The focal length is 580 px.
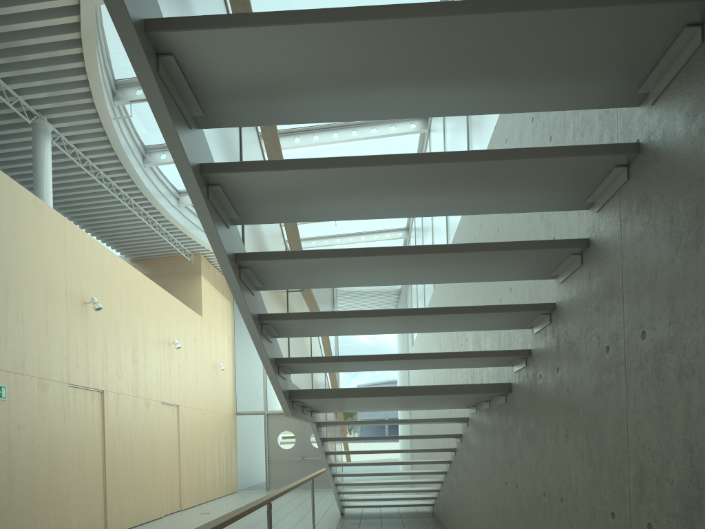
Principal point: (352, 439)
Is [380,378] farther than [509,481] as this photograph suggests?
Yes

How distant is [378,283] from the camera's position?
9.65ft

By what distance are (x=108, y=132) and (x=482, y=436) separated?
20.7ft

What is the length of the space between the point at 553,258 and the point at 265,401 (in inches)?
539

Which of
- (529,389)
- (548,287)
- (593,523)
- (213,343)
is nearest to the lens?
(593,523)

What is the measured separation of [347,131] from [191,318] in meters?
5.09

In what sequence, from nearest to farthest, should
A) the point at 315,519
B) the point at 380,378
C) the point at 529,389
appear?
the point at 529,389 < the point at 315,519 < the point at 380,378

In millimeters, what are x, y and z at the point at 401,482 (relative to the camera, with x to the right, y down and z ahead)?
(693, 603, 8238)

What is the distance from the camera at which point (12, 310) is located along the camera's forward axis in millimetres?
6135

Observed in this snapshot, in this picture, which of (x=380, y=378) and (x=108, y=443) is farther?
(x=380, y=378)

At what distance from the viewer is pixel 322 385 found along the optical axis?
6883 mm

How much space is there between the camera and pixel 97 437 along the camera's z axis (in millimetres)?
7999

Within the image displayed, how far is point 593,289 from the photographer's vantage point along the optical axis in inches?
96.2

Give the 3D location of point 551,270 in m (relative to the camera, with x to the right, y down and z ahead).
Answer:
(0.95, -0.81, 2.80)

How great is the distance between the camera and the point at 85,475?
765 cm

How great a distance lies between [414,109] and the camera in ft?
6.45

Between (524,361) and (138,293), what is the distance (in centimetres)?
767

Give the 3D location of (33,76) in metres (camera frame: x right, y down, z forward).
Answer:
(-3.51, -4.00, 6.43)

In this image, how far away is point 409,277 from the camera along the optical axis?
9.38 ft

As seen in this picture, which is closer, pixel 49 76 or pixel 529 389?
pixel 529 389

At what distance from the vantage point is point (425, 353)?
3.47m

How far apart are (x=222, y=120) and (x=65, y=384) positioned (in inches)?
237

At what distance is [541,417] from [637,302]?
1269 millimetres
